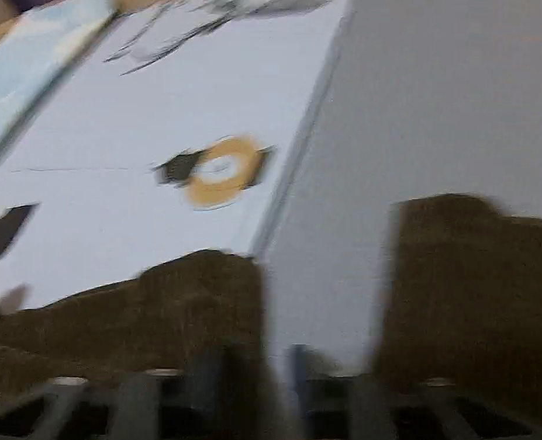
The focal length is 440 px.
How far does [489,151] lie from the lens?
0.695 ft

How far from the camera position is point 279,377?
0.149m

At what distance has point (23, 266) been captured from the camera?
267mm

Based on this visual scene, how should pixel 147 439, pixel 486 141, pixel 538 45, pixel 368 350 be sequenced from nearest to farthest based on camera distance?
pixel 147 439, pixel 368 350, pixel 486 141, pixel 538 45

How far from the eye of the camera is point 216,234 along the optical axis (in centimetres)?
23.2

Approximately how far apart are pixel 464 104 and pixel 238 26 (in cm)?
23.8

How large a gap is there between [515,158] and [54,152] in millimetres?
353

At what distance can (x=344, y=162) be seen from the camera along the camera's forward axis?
23.8 cm

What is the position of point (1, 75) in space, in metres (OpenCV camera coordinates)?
(-0.386, -0.217, 0.522)

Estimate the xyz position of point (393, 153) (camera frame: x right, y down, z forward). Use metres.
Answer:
(0.066, -0.036, 0.230)

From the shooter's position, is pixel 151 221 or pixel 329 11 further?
pixel 329 11

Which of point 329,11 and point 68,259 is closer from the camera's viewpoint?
point 68,259

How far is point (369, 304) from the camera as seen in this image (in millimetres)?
181

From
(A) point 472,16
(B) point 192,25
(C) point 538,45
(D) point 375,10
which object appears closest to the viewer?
(C) point 538,45

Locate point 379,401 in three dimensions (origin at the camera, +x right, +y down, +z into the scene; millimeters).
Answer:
(22, 36, 81)

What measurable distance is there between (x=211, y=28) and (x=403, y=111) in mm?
242

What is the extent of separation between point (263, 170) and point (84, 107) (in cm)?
23.4

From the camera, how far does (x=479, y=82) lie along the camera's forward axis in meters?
0.247

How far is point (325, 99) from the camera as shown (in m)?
0.278

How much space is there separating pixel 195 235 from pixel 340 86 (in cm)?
14.0

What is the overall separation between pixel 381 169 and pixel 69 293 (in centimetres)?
19.1

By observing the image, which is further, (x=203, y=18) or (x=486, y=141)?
(x=203, y=18)

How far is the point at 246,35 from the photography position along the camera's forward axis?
37.1cm
